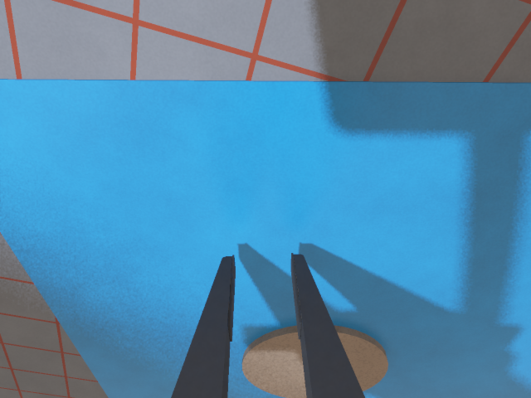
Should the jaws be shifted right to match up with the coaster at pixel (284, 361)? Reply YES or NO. YES
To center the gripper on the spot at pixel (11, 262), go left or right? Left
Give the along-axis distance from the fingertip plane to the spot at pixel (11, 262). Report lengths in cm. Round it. About 2 cm
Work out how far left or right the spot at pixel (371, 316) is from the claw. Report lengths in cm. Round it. Right: 6 cm
